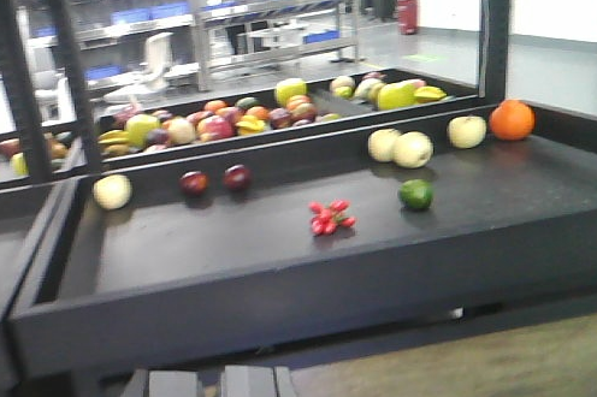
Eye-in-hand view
A grasp on the green fruit located at 415,191 requires a jaw opening of about 59 mm.
Along the camera's viewing axis, the green fruit located at 415,191 is 1094 mm out.
